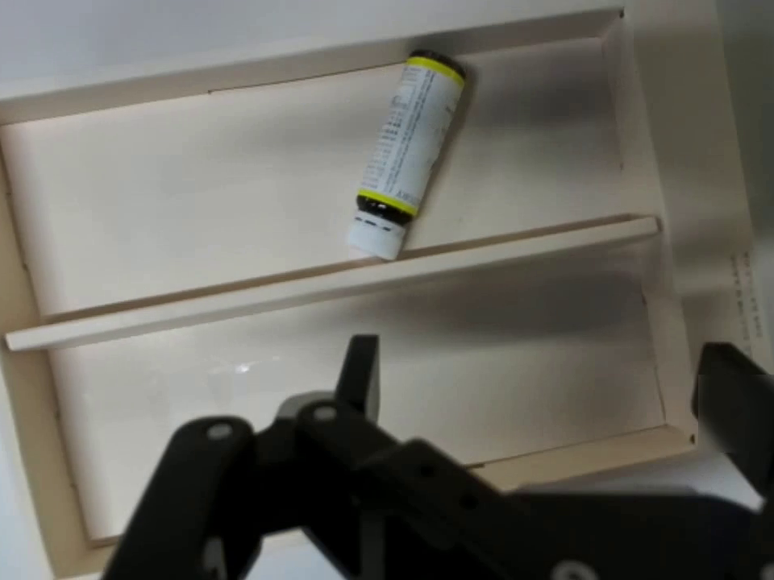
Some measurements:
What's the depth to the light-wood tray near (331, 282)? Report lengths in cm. Looks like 22.8 centimeters.
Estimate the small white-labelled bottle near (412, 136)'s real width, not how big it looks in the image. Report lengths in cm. That'd be about 2.6 centimeters.
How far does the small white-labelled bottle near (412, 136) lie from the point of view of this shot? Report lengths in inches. Somewhere near 9.2 inches.
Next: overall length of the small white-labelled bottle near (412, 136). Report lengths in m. Best guess, 0.085 meters.
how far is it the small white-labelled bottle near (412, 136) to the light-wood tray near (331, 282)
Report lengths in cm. Estimated: 6.6 centimeters.
